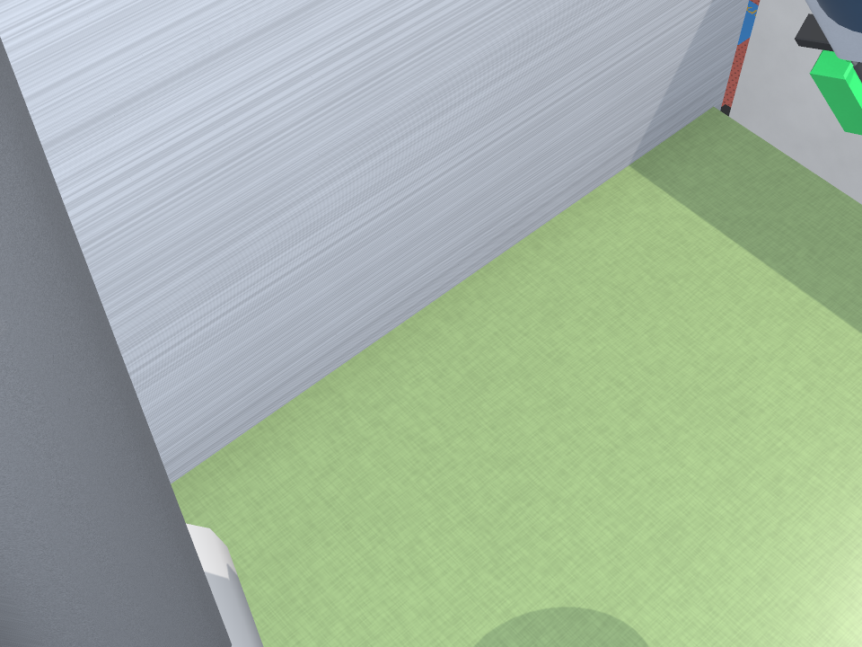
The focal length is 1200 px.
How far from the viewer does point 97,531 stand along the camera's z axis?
1.131ft

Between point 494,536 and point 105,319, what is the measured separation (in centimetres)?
45.3

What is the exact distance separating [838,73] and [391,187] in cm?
31.7

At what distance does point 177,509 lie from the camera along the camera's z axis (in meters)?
0.40

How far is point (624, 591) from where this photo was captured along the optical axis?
714 millimetres

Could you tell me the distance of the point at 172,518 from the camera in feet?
1.30

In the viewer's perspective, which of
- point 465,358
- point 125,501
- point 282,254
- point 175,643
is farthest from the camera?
point 465,358

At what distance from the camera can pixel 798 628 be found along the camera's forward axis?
2.298 feet

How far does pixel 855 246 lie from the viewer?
2.891ft

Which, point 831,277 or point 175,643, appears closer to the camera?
point 175,643

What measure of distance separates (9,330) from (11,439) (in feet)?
0.12

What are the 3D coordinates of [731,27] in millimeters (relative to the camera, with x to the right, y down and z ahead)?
(226, -223, 907)

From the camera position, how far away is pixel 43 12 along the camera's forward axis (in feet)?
1.57

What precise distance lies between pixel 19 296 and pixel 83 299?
0.03 metres

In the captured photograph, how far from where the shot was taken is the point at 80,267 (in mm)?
299

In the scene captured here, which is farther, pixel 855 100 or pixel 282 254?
pixel 282 254

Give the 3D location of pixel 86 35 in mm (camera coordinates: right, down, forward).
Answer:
(-143, -119, 499)

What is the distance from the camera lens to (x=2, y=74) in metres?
0.25

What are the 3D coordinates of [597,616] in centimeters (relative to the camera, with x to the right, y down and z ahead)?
(9.7, 17.1, 70.4)

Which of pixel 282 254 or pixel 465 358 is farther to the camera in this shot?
pixel 465 358

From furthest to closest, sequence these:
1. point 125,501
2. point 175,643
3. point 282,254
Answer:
1. point 282,254
2. point 175,643
3. point 125,501

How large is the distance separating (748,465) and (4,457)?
0.56 meters

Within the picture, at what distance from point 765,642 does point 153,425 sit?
377 mm
